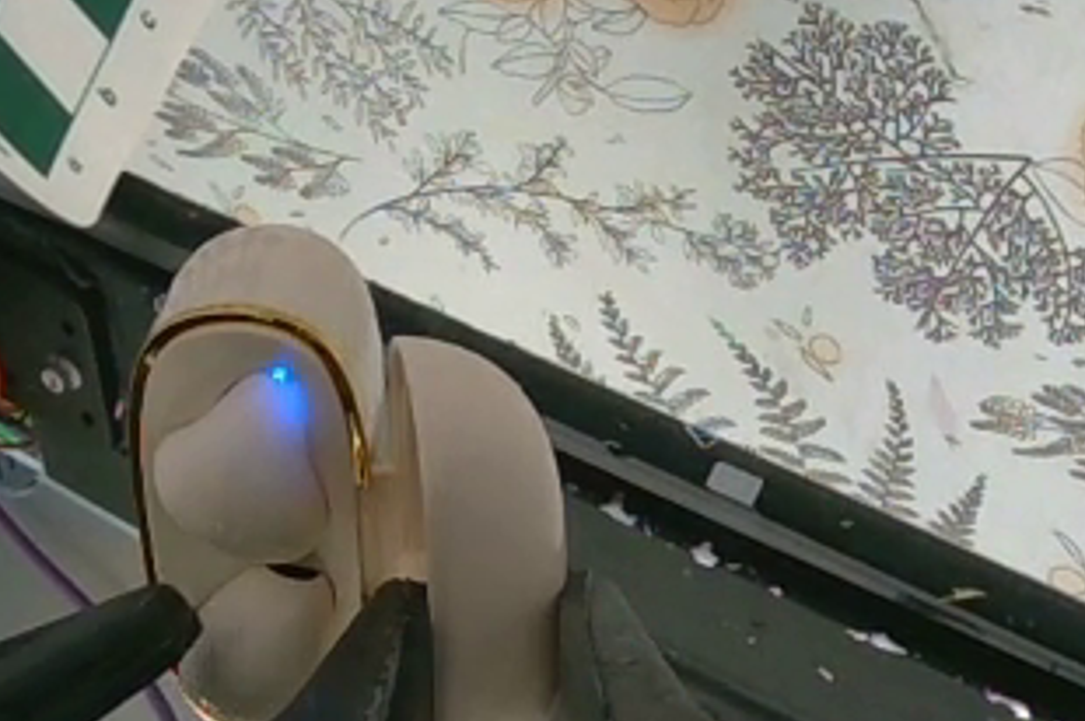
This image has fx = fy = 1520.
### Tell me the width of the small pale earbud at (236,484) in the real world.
about 0.6in

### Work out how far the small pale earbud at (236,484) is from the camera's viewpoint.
about 5.6in

